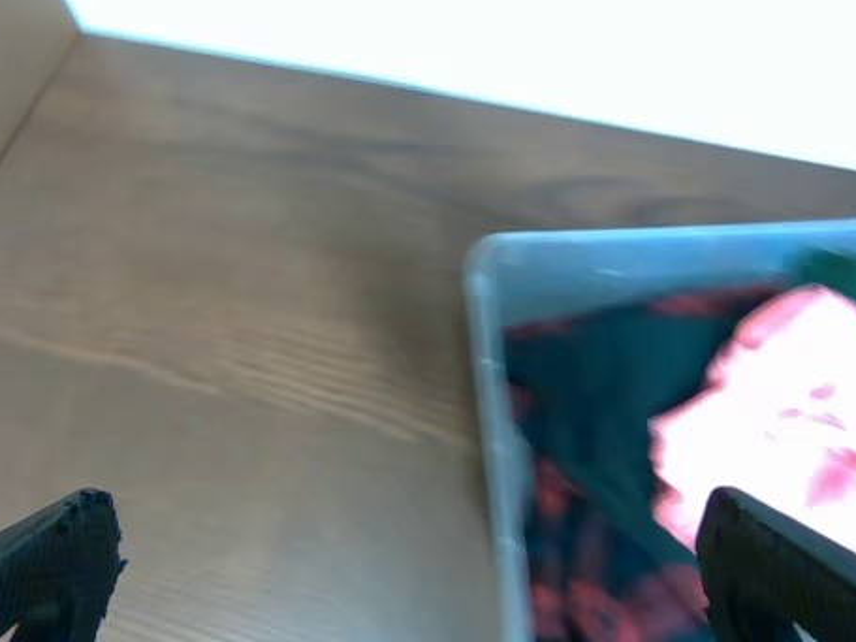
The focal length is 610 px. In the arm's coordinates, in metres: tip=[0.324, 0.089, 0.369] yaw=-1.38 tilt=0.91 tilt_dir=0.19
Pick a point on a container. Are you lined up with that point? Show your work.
Container: pixel (538, 275)
Going straight down, the gripper lands at: (385, 583)
Error right in the picture ~ 0.102 m
Error up in the picture ~ 0.192 m
Picture right, in the arm's axes = (cos(yaw), sin(yaw)) = (cos(-1.38), sin(-1.38)) = (0.190, -0.982)
Picture up, in the arm's axes = (-sin(yaw), cos(yaw)) = (0.982, 0.190)
Move = error right * picture right + error up * picture up = 0.102 * (0.190, -0.982) + 0.192 * (0.982, 0.190) = (0.208, -0.064) m
Goal = tip + move = (0.324, 0.089) + (0.208, -0.064) = (0.532, 0.025) m
Length of the move = sqrt(0.208**2 + (-0.064)**2) = 0.218 m
Lined up (within 0.02 m)? 0.218 >= 0.02, so no
